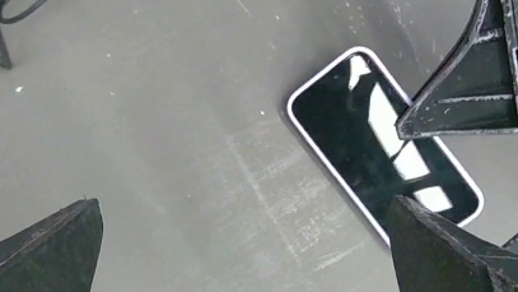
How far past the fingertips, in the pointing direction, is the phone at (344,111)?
0.183m
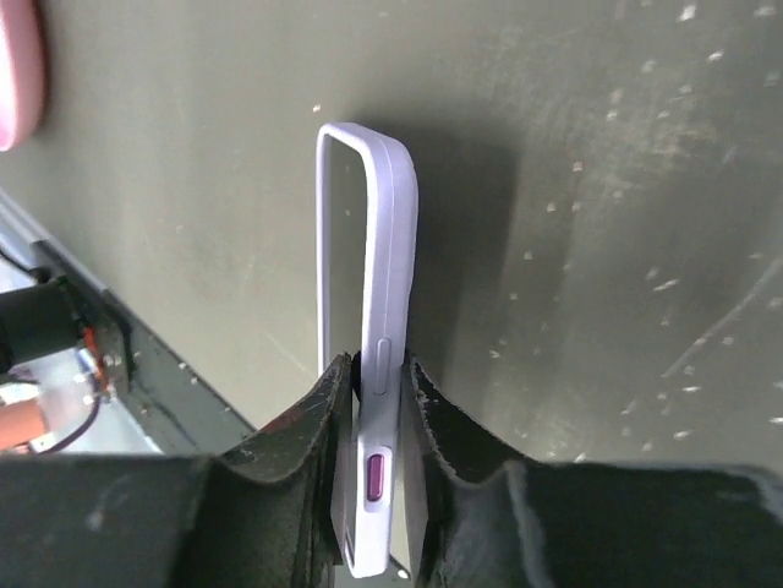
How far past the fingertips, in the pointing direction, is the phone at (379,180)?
0.016m
